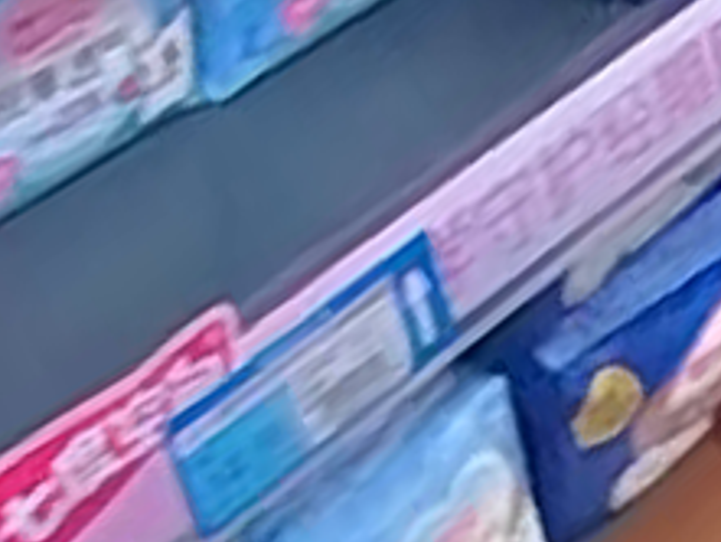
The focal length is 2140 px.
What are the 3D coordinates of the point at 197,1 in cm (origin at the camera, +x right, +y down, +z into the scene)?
(-4.6, -7.5, 59.7)

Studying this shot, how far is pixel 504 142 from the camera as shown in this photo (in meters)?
0.603

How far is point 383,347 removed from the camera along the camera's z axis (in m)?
0.589

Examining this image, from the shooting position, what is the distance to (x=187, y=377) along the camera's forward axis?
54.1 cm

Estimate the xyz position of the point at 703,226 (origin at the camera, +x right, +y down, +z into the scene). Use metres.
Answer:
(0.129, -0.017, 0.801)

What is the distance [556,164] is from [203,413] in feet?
0.455

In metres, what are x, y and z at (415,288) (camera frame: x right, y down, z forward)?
(0.015, 0.005, 0.592)

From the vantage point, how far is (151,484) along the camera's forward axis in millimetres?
544

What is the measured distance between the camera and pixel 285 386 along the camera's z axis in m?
0.568

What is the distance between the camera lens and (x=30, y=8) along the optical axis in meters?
0.552

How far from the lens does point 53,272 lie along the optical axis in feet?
1.996

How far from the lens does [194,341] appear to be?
53.7cm

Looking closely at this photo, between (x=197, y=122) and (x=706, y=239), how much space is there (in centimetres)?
25.1

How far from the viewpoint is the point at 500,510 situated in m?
0.765
